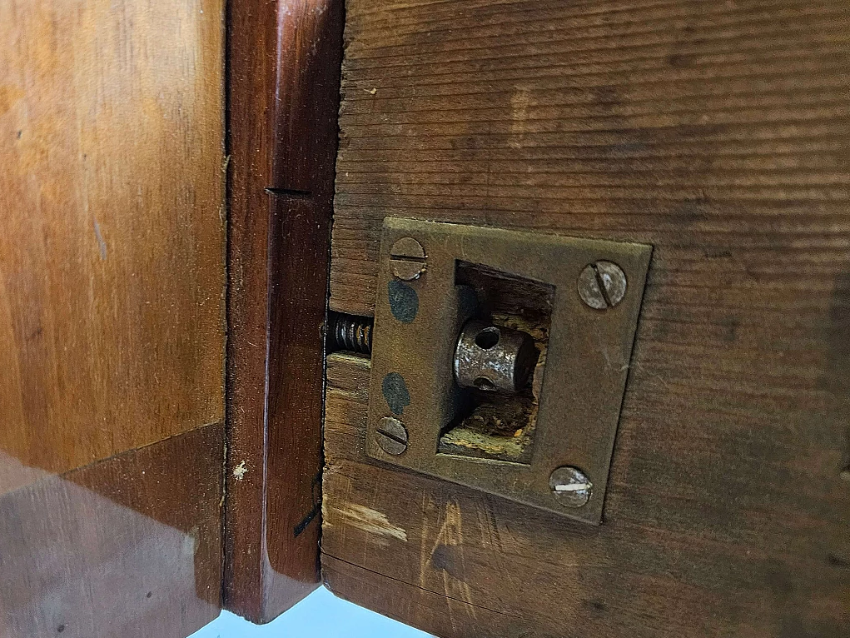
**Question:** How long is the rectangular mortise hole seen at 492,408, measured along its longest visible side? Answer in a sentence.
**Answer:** It comes to about 0.035 m.

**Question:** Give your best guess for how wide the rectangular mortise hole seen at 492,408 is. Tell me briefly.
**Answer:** 0.016 m wide.

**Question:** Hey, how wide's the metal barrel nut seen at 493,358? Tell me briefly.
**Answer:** 0.012 m wide.

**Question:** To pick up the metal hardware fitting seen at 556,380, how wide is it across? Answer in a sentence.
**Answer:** My estimate is 0.057 m.

